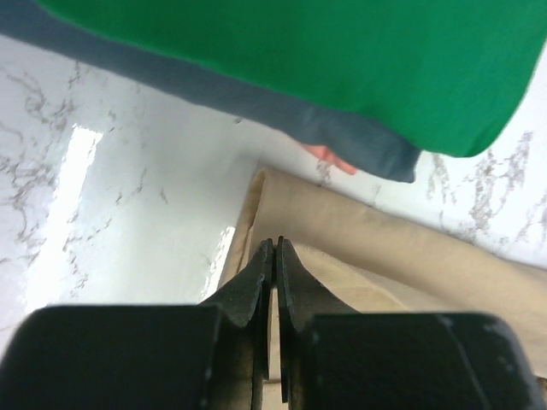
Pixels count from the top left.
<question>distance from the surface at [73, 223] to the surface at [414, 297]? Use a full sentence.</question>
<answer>The surface at [73, 223] and the surface at [414, 297] sit about 24 centimeters from each other.</answer>
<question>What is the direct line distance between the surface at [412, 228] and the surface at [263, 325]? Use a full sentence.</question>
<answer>The direct distance between the surface at [412, 228] and the surface at [263, 325] works out to 19 centimeters.</answer>
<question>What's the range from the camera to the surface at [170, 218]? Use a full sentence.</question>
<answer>The estimated depth of the surface at [170, 218] from the camera is 18 centimeters.</answer>
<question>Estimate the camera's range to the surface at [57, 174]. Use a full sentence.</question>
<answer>The depth at the surface at [57, 174] is 15 centimeters.</answer>
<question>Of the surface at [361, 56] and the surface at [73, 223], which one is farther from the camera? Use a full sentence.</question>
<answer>Of the surface at [73, 223] and the surface at [361, 56], the one sitting further away is the surface at [73, 223].</answer>
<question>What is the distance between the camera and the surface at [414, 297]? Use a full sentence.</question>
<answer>Seen from the camera, the surface at [414, 297] lies at a depth of 26 centimeters.</answer>
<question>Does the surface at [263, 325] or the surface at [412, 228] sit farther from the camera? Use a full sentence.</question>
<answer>Looking at the surface at [263, 325] and the surface at [412, 228], the one further back is the surface at [412, 228].</answer>
